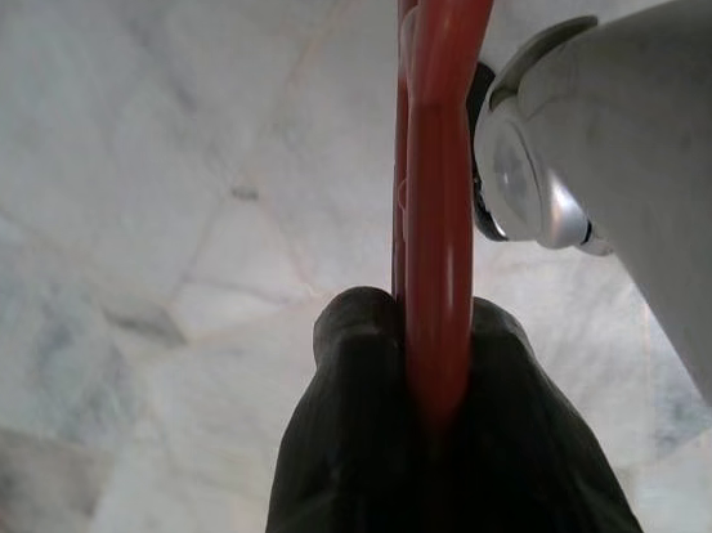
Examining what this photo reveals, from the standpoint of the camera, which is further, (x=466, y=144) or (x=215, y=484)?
(x=215, y=484)

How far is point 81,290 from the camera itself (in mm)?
730

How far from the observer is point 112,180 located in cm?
66.3

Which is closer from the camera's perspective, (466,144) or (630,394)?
(466,144)

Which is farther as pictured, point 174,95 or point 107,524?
point 107,524

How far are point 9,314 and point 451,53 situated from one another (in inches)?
34.80

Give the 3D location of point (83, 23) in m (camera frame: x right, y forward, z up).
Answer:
(-0.310, 0.598, 0.277)

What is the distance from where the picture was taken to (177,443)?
820 mm

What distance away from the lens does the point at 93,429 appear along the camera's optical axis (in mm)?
836

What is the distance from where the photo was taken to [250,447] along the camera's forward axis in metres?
0.800

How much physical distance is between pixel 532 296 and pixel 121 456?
0.684m

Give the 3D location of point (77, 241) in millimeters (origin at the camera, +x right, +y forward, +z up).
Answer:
(-370, 703, 33)

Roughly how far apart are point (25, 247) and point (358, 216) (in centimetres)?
46.5

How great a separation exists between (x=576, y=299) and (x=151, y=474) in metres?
0.706

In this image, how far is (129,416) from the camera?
813 millimetres

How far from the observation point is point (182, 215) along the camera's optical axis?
664 mm

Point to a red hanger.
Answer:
[443,186]

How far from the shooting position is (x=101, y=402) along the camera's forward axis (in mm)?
809
